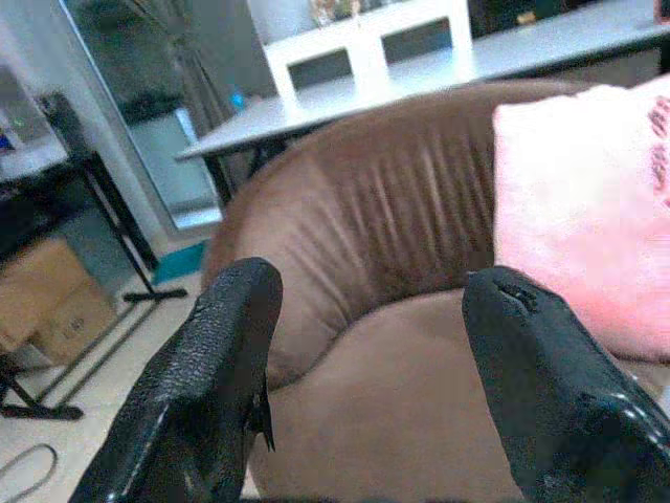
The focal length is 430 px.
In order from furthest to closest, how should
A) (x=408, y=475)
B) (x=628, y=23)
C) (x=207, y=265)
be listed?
(x=628, y=23) > (x=207, y=265) > (x=408, y=475)

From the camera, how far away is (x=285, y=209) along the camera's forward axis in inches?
31.41

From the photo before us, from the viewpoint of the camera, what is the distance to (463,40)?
4.808 ft

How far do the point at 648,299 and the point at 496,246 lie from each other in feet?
0.681

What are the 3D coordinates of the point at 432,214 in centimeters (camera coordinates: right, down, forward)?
(17.4, -7.0, 82.5)

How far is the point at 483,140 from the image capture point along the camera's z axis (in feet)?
2.624

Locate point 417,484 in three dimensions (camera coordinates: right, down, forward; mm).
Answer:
(93, 292, 535)

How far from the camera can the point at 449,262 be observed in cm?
84.1

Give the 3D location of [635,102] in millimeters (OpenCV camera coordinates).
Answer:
(376, -190, 551)

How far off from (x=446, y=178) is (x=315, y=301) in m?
0.338

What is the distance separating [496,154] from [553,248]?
7.21 inches

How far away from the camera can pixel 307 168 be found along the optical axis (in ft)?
2.764

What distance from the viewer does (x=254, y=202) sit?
79.4 centimetres

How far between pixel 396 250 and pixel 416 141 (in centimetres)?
21.4

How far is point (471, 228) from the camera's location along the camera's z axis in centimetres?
81.8

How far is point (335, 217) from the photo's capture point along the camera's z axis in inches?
32.61

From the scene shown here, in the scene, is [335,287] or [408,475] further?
[335,287]

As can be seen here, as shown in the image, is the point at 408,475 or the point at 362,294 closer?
the point at 408,475

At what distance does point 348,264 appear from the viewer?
2.748 ft

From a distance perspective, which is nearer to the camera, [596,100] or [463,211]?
[596,100]

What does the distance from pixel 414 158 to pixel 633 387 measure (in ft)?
2.597

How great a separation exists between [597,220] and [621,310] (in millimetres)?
121

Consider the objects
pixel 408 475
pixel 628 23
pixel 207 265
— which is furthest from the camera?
pixel 628 23
